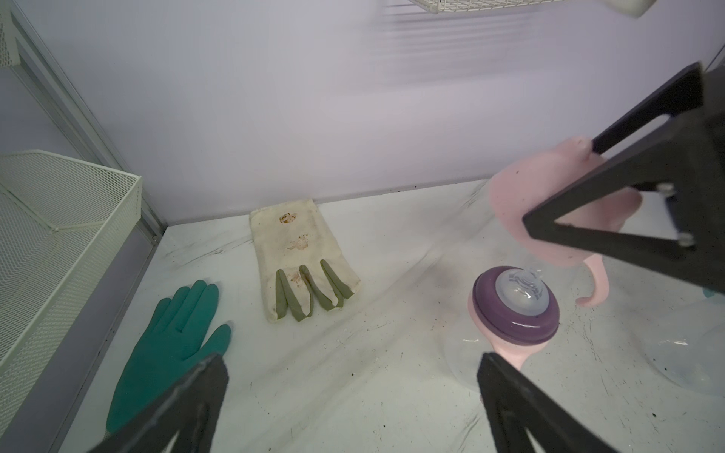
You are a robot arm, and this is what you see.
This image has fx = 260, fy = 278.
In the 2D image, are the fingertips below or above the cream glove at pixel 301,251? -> Below
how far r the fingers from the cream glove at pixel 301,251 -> Approximately 35.8 cm
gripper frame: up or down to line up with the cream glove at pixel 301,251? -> Down
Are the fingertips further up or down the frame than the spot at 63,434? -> Up
